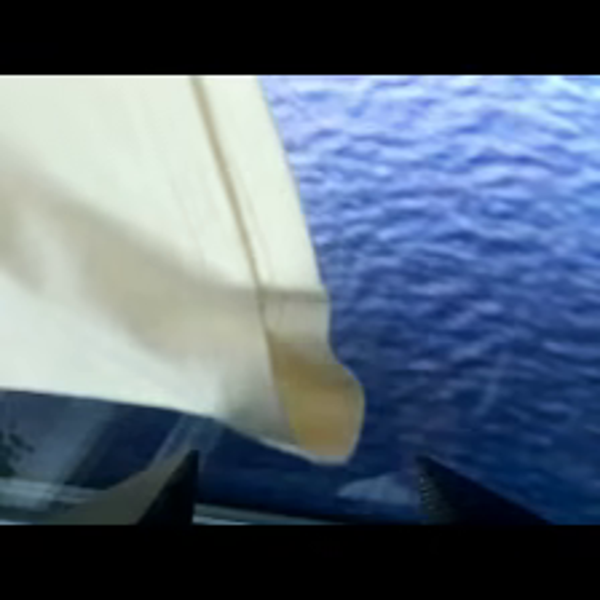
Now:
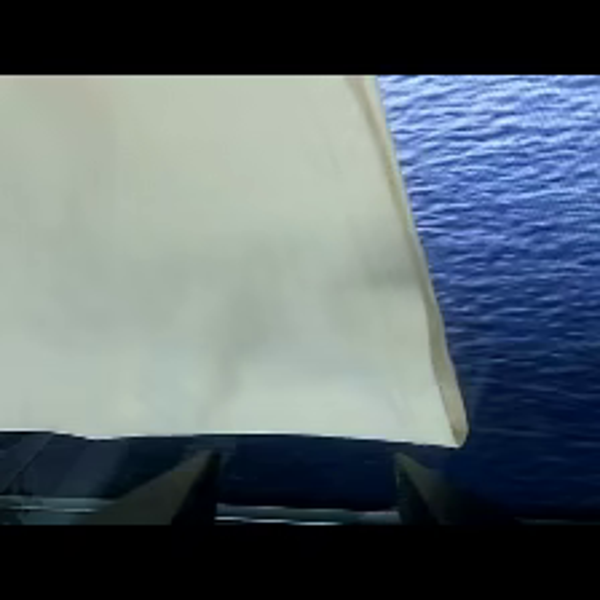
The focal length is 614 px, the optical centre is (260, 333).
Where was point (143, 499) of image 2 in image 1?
on the gripper
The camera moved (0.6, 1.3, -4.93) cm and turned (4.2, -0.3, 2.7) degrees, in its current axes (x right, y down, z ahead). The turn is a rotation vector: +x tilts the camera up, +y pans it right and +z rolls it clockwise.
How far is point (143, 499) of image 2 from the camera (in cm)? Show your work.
Same point in image 1: it moves with the camera, so can't triangulate
Depth by eye: about 15.3 cm
